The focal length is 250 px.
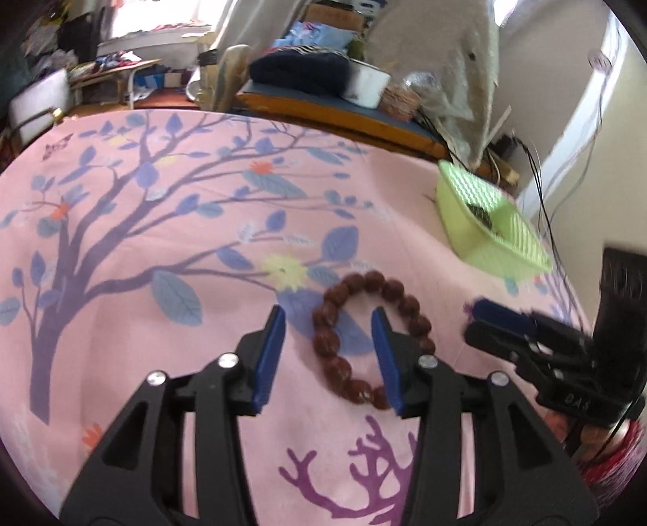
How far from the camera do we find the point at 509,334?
4.57 inches

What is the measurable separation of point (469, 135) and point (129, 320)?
0.588 meters

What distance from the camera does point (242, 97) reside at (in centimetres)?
33.0

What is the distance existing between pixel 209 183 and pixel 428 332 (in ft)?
0.734

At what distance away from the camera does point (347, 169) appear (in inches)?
11.98

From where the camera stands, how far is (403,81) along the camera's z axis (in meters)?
0.402

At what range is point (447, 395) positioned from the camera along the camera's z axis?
0.059 m

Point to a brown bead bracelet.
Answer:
[365, 338]

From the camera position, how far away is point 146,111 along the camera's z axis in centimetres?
25.8

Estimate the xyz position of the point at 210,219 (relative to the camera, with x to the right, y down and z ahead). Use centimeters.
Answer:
(-9.2, -2.8, 18.0)

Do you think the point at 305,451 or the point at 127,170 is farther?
the point at 127,170

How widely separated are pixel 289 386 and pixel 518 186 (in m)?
0.697

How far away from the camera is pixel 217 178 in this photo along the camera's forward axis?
0.215m

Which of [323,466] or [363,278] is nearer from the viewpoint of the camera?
[323,466]

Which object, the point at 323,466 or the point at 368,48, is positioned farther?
the point at 368,48

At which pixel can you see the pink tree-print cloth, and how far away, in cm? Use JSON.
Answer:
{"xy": [162, 243], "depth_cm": 15.1}

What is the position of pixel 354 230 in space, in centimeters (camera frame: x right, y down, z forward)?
(2.4, -2.3, 22.3)

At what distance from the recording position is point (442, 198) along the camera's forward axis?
11.25 inches

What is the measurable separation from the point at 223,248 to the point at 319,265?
0.235 ft
